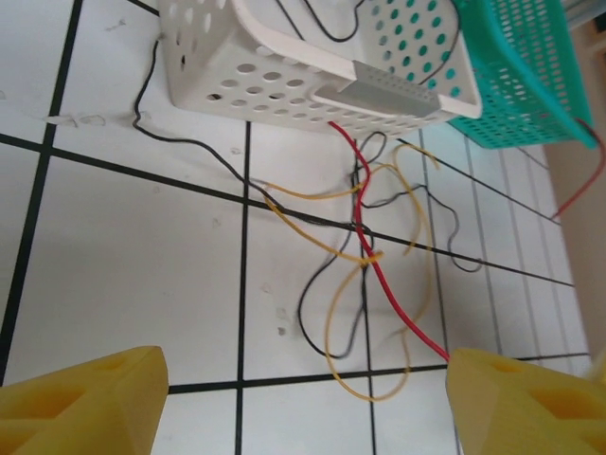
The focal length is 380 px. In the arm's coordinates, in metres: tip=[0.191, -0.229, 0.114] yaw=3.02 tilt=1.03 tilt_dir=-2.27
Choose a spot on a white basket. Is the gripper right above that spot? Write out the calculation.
White basket: at (284, 90)
Spot straight below the gripper: (150, 363)
Error right in the picture ≈ 0.032 m
Error up in the picture ≈ 0.134 m
Picture right, in the arm's axes = (cos(yaw), sin(yaw)) = (cos(3.02), sin(3.02)) = (-0.993, 0.121)
Picture up, in the arm's axes = (-sin(yaw), cos(yaw)) = (-0.121, -0.993)
Move = error right × picture right + error up × picture up = 0.032 × (-0.993, 0.121) + 0.134 × (-0.121, -0.993) = (-0.048, -0.129) m
New position = tip + move = (0.191, -0.229) + (-0.048, -0.129) = (0.143, -0.358) m
Distance to move = √((-0.048)² + (-0.129)²) = 0.138 m
Lined up (within 0.02 m)? 0.138 ≥ 0.02, so no
